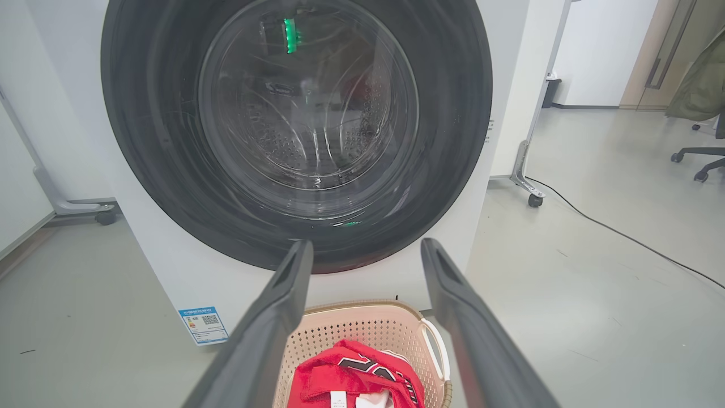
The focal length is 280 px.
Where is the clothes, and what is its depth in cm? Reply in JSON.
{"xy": [340, 374], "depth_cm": 43.5}
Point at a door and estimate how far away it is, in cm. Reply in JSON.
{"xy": [452, 142], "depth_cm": 39.2}
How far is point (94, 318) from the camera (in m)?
0.611
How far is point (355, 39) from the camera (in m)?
0.362
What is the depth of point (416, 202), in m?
0.425
